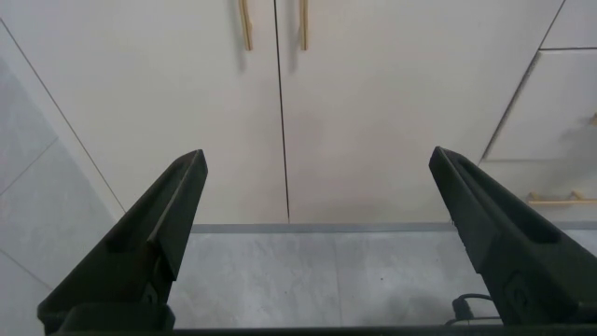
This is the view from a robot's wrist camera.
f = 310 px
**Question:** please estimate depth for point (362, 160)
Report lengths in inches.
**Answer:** 24.5 in

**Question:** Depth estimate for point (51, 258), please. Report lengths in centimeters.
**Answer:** 57.8 cm

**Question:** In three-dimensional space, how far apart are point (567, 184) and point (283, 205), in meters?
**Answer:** 0.632 m

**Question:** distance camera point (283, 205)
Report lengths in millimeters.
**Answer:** 721 mm

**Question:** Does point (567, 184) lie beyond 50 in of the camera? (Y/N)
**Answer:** N

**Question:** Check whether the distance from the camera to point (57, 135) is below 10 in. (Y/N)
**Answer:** N

